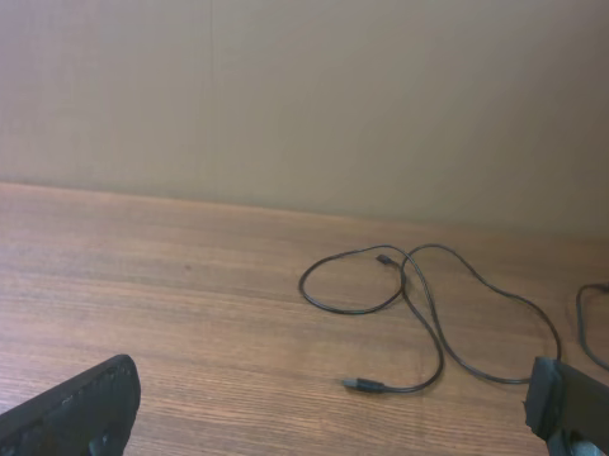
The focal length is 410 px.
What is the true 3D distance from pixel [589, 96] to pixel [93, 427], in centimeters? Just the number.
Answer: 64.4
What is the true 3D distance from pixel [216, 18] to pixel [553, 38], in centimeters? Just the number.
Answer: 43.9
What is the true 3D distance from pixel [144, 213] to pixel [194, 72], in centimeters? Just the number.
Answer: 21.2
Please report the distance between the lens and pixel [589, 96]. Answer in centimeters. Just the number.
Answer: 51.7
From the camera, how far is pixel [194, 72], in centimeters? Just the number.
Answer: 58.5
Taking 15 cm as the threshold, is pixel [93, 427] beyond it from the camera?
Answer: No
